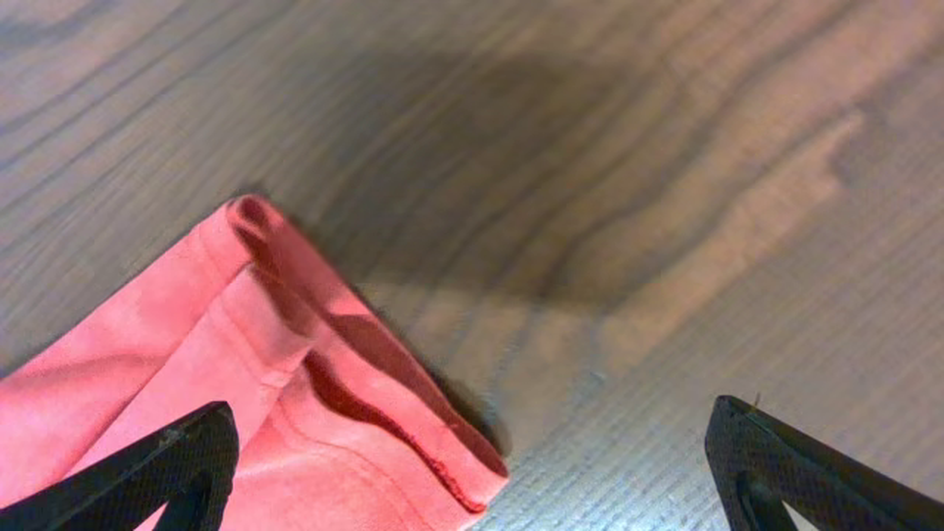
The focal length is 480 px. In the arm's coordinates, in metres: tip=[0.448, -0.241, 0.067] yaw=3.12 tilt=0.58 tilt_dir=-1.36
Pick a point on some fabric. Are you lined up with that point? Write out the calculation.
Fabric: at (306, 385)
Spot straight below the gripper: (499, 392)
Error right in the picture: about -0.063 m
Error up in the picture: about 0.003 m
Picture right, in the arm's axes = (cos(yaw), sin(yaw)) = (cos(3.12), sin(3.12)) = (-1.000, 0.022)
Picture up, in the arm's axes = (-sin(yaw), cos(yaw)) = (-0.022, -1.000)
Move = error right * picture right + error up * picture up = -0.063 * (-1.000, 0.022) + 0.003 * (-0.022, -1.000) = (0.063, -0.004) m
Target = tip + move = (0.448, -0.241) + (0.063, -0.004) = (0.511, -0.245) m
Length of the move = sqrt(0.063^2 + (-0.004)^2) = 0.063 m
Lined up (within 0.02 m)? 0.063 >= 0.02, so no
